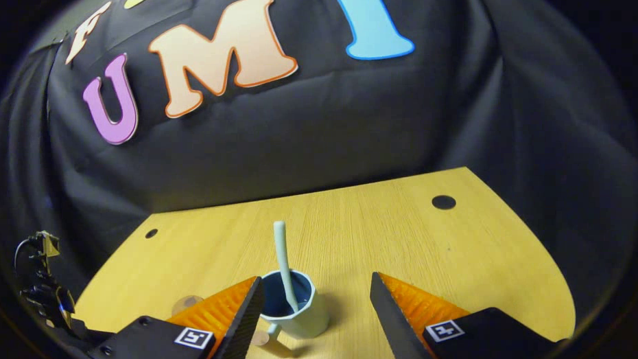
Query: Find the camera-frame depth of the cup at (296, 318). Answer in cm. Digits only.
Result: 17.7
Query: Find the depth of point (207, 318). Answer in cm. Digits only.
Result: 7.9
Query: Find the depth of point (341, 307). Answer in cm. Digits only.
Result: 25.6
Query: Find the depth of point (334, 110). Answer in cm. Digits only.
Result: 50.0
